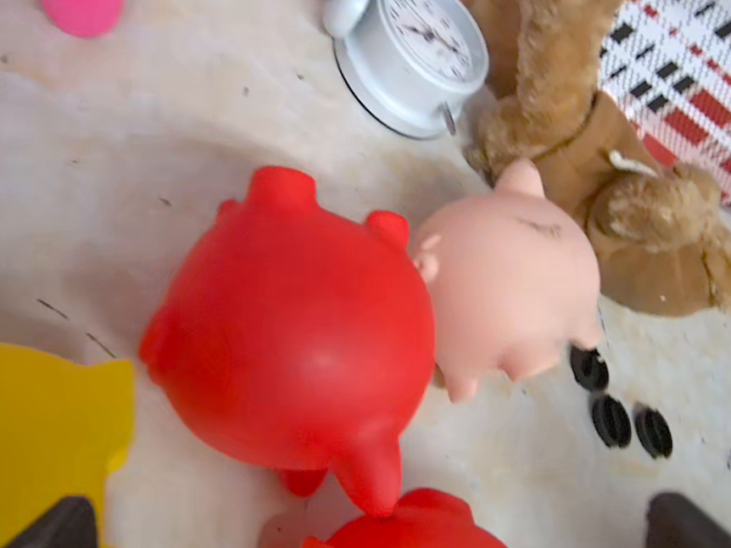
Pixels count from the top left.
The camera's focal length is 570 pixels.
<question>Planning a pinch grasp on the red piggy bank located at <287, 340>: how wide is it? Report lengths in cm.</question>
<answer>10.8</answer>
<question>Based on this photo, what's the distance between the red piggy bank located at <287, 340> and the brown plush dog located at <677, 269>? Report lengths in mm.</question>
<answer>339</answer>
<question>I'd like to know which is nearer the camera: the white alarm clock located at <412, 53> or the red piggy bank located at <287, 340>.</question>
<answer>red piggy bank</answer>
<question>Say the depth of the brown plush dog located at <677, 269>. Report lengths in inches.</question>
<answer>16.6</answer>
